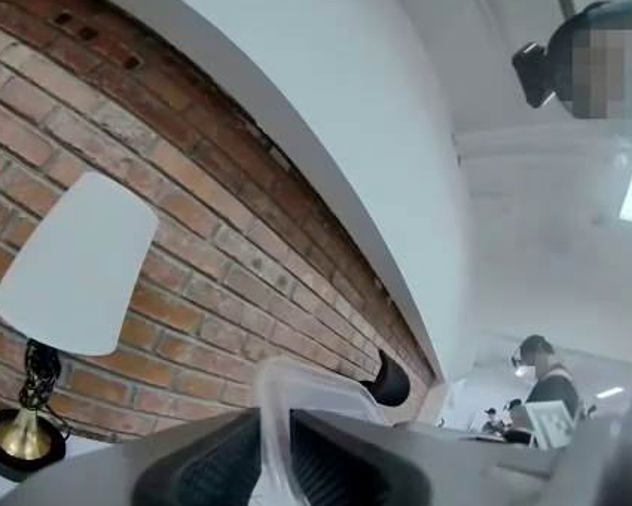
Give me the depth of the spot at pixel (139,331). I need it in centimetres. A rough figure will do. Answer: 29 cm
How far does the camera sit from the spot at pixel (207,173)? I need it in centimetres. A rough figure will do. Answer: 40 cm
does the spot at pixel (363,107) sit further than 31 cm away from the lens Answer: Yes
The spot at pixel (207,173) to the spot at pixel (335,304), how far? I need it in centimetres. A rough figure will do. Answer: 52 cm
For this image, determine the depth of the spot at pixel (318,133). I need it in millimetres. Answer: 430 mm
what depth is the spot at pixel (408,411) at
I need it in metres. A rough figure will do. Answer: 1.59 m
